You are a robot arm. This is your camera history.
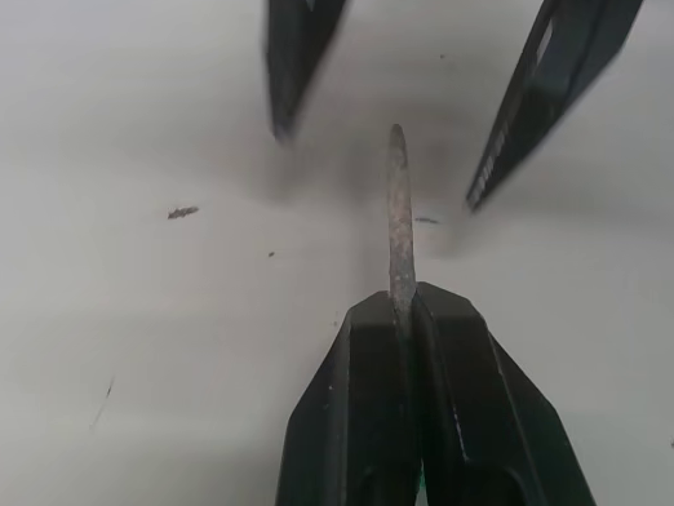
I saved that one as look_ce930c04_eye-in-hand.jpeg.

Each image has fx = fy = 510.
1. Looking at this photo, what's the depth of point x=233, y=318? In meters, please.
0.107
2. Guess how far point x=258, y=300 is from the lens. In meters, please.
0.110
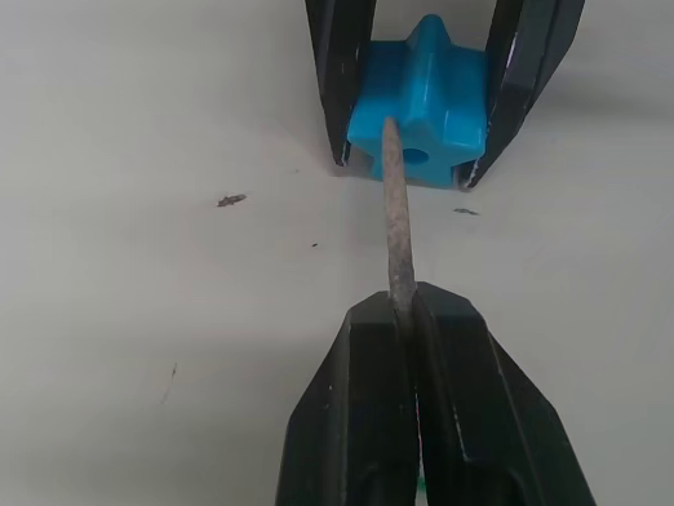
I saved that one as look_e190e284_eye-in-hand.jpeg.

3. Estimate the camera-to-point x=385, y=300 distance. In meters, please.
0.086
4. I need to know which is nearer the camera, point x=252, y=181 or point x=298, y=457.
point x=298, y=457
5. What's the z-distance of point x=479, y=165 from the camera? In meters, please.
0.126
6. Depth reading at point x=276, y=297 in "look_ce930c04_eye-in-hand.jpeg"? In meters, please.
0.110
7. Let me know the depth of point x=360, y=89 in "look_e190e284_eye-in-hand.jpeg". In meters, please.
0.122
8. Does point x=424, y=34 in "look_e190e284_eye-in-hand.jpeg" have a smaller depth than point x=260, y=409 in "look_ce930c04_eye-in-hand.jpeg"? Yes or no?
No.
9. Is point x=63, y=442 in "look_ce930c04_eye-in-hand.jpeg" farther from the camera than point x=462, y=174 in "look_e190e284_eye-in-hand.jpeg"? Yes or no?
No.
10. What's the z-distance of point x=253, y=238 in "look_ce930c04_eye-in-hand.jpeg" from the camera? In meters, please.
0.119
